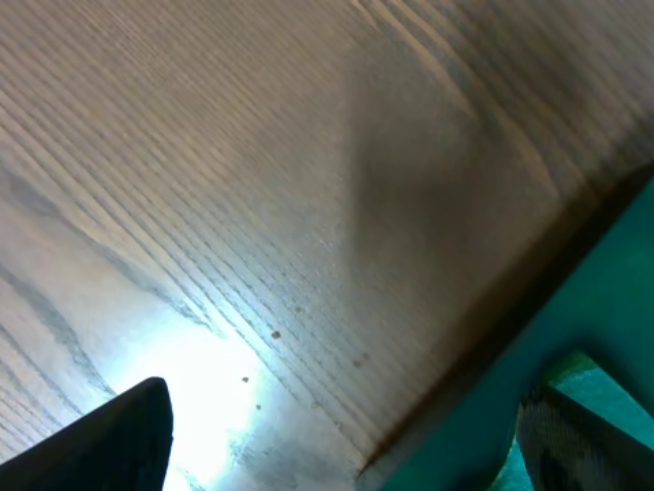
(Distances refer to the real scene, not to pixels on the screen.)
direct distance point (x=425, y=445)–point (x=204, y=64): 9.4 inches.
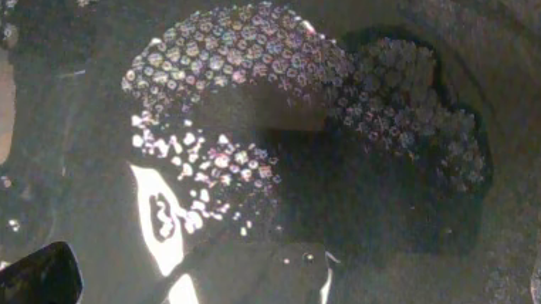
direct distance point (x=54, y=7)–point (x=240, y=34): 2.6 inches.
